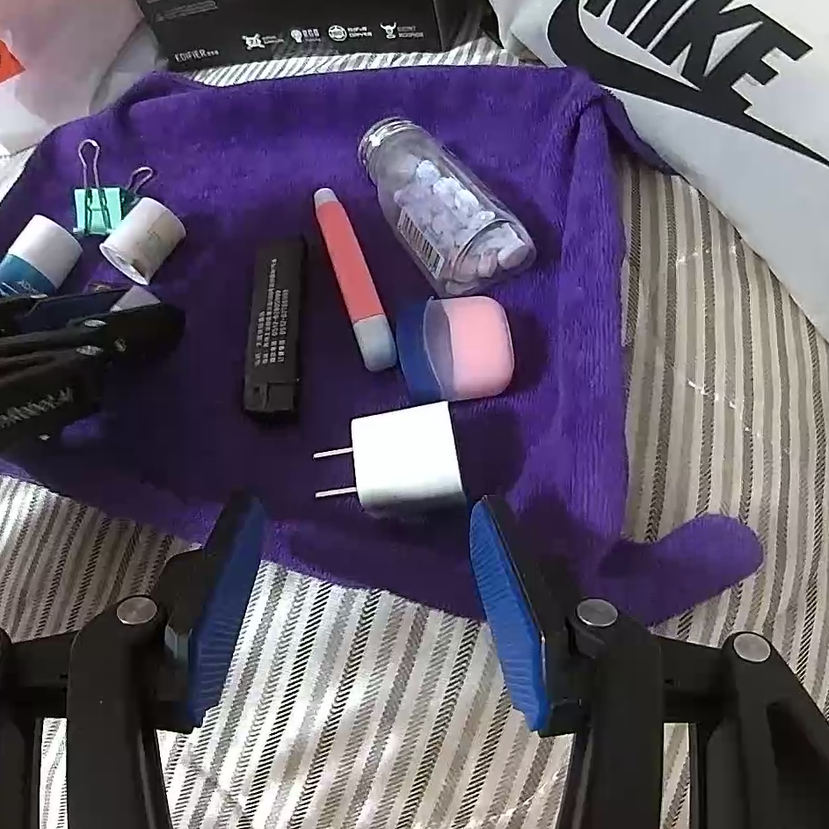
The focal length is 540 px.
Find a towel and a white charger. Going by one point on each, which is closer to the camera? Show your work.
Towel: at (241, 159), depth ~ 26.3 cm
White charger: at (402, 453), depth ~ 14.5 cm
Comparison: 14.5 < 26.3
Answer: white charger
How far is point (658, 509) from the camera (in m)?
0.147
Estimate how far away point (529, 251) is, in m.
0.183
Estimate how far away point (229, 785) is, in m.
0.134
